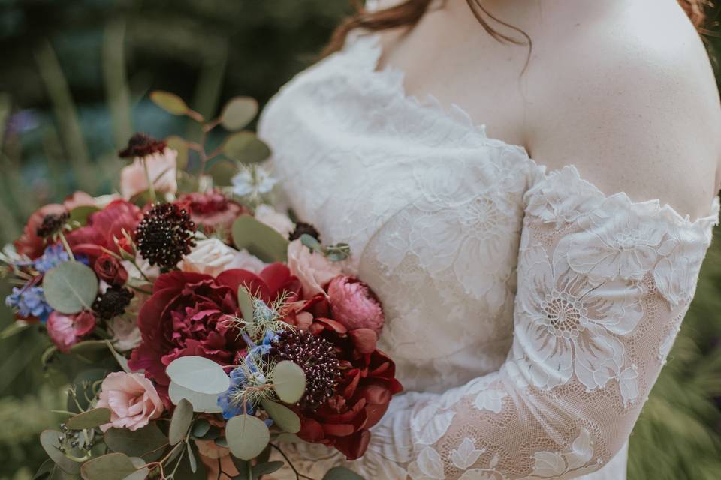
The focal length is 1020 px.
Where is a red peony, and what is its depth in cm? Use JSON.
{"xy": [200, 317], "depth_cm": 67.9}
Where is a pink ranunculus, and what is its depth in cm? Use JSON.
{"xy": [129, 400], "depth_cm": 68.4}
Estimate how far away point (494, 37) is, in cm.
77.0
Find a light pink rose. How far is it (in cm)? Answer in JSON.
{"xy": [218, 259], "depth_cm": 74.3}
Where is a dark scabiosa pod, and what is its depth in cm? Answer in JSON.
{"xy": [165, 235], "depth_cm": 70.8}
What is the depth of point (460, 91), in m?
0.786
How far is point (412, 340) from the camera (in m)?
0.781
